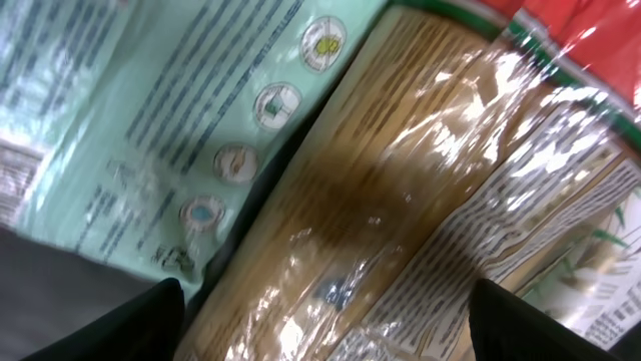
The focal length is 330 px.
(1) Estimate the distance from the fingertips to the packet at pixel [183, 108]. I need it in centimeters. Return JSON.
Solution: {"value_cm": 6.4}
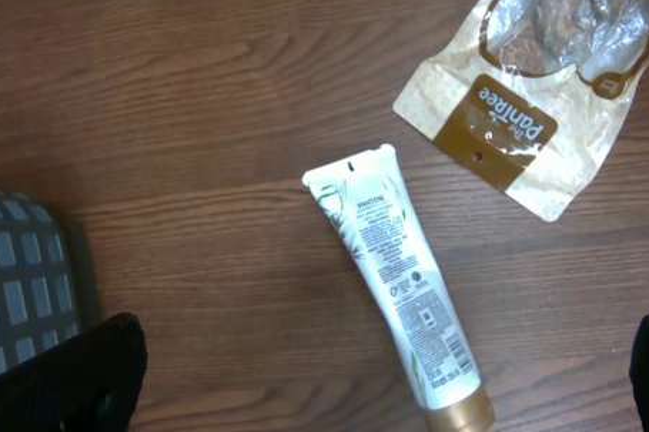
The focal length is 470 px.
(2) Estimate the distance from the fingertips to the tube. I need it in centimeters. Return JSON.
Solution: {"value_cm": 25.2}
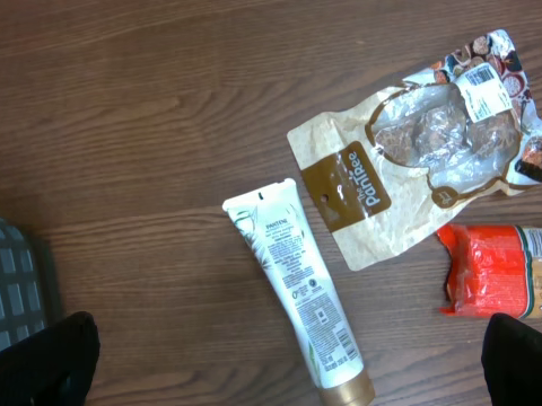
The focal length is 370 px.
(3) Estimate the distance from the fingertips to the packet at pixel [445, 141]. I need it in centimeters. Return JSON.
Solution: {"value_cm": 30.5}
